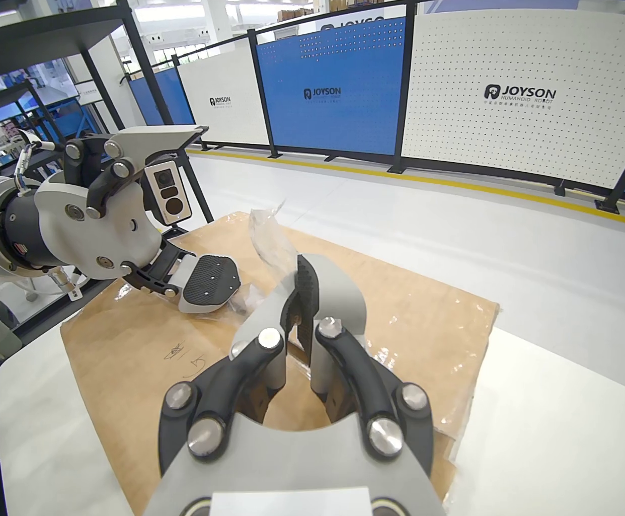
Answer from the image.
Say the depth of the surface at <184, 368>.
A. 12cm
B. 18cm
C. 43cm
D. 28cm
B. 18cm
Nearer to camera: the surface at <527, 23>, or the surface at <392, 499>?
A. the surface at <527, 23>
B. the surface at <392, 499>
B. the surface at <392, 499>
In terms of distance from the camera, by what margin does the surface at <436, 2> exceed the surface at <443, 441>?
A. 126cm
B. 58cm
C. 271cm
D. 584cm
A. 126cm
Which is nearer to the camera, would you say: the surface at <194, 104> or the surface at <561, 309>?
A. the surface at <194, 104>
B. the surface at <561, 309>
B. the surface at <561, 309>
dist the surface at <436, 2> to the surface at <392, 499>?
A. 104cm
B. 479cm
C. 223cm
C. 223cm
I need the actual distance from the surface at <443, 441> to the surface at <184, 368>, not the on-screen one.
A. 18cm
B. 33cm
A. 18cm
Calculate the distance from the surface at <194, 104> to the surface at <561, 309>.
A. 184cm
B. 377cm
B. 377cm
